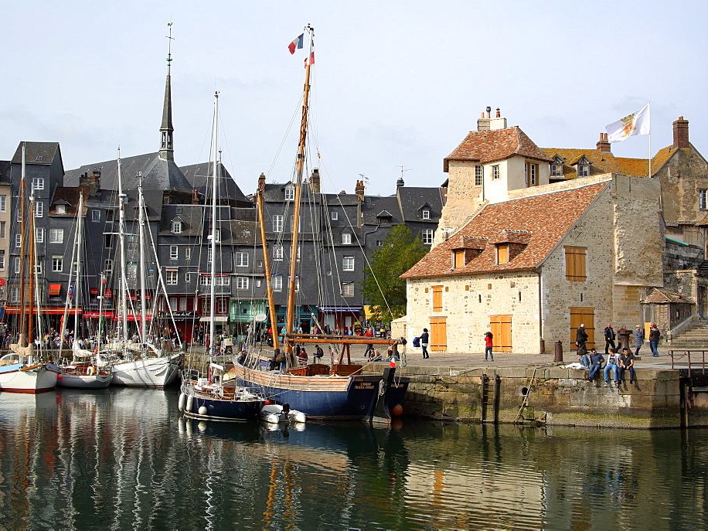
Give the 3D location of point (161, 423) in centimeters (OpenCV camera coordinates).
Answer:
(-714, 587, 3039)

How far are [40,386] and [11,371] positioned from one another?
1629mm

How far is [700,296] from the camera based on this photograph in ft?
129

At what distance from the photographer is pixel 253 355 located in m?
33.9

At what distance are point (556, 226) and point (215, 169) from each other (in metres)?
16.3

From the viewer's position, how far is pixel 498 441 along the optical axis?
25.0m

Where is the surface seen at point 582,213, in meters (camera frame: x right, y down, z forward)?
(10.40, -2.36, 37.26)

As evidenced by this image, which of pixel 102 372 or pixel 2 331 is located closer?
pixel 102 372

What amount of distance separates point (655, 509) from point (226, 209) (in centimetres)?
5901

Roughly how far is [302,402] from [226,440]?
3636 mm

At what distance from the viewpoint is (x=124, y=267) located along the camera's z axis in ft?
163

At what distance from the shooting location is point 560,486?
19.2 meters

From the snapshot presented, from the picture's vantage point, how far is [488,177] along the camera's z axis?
47.0 meters

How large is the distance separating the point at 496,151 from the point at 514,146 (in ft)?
4.18

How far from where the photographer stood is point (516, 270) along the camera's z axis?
36.2m

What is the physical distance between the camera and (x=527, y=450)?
2345 centimetres

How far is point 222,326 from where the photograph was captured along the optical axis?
69116 mm

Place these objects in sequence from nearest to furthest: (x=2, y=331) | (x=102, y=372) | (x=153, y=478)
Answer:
(x=153, y=478)
(x=102, y=372)
(x=2, y=331)

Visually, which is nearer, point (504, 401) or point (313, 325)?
point (504, 401)

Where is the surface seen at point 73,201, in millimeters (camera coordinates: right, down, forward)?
(-24291, -5562, 71179)

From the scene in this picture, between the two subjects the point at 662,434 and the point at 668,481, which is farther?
the point at 662,434

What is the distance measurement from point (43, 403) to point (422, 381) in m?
18.5

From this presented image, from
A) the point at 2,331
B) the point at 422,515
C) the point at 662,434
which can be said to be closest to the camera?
the point at 422,515
